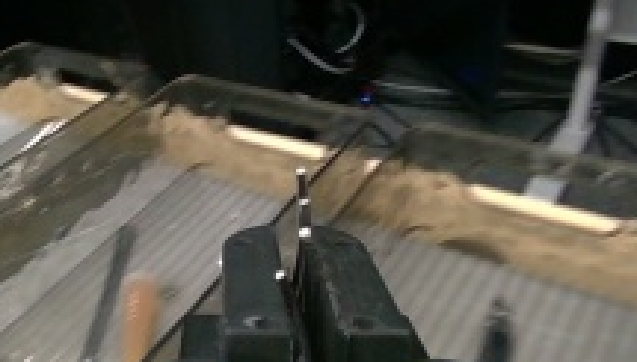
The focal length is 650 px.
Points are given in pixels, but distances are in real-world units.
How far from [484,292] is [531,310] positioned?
27mm

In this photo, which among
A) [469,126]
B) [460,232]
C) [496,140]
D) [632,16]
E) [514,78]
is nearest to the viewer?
[496,140]

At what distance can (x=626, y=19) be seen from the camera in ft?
4.967

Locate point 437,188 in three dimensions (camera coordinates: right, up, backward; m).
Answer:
(0.071, -0.005, -0.412)

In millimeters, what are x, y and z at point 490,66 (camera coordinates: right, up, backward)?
(368, 247, -1509)

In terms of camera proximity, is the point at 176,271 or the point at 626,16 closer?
the point at 176,271

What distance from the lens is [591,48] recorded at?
5.092 feet

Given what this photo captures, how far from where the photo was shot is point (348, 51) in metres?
1.731

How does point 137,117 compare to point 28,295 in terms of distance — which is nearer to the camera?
point 28,295

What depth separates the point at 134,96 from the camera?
1.556 feet

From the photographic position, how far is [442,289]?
15.27 inches

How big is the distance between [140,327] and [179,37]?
4.222 feet

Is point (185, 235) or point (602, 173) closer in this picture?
point (602, 173)

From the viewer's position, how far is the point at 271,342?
0.240 ft

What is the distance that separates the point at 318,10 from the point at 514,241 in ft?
4.898

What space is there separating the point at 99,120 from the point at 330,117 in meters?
0.164

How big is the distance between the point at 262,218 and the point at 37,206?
0.495ft

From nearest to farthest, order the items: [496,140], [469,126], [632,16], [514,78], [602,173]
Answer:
1. [602,173]
2. [496,140]
3. [632,16]
4. [469,126]
5. [514,78]

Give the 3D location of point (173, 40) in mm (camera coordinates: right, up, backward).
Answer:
(-355, 341, -1557)

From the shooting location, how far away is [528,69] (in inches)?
75.76

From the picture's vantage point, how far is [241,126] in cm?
46.7

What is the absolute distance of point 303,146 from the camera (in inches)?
17.48

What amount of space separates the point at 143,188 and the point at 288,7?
110.1 centimetres
